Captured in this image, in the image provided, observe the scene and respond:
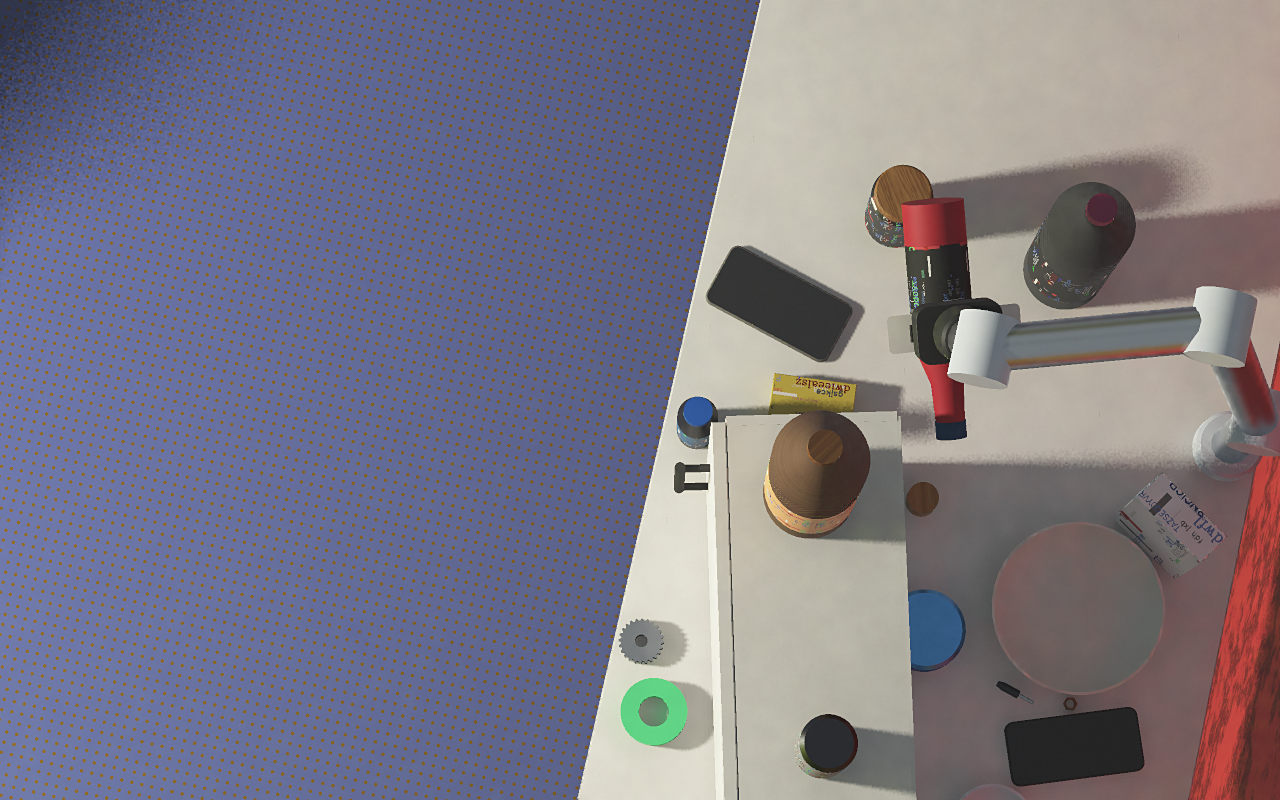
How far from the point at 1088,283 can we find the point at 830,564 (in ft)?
1.551

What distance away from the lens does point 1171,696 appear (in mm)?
3457

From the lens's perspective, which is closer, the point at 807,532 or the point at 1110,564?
the point at 807,532

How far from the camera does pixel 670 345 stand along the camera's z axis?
442.5 cm

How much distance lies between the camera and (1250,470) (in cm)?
346.1

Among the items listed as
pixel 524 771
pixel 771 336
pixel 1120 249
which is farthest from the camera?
pixel 524 771

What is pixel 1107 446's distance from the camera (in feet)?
11.478

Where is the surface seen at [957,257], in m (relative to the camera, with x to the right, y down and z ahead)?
(0.303, -0.136, 3.129)

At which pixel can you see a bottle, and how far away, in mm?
(696, 422), 3373 mm

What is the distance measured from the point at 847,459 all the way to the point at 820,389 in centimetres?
62.7

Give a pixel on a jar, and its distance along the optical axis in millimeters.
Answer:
(889,201), 3405 millimeters

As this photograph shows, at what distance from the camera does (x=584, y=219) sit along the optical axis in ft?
14.608

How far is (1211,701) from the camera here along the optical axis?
425.5cm

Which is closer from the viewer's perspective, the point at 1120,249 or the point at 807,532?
the point at 807,532

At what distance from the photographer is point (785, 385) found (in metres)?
3.483

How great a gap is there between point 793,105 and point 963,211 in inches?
18.42

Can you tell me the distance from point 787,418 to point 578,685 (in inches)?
50.62

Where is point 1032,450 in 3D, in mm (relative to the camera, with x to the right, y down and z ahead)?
(419, 54, 3498)

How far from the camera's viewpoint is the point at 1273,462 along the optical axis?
4185 millimetres
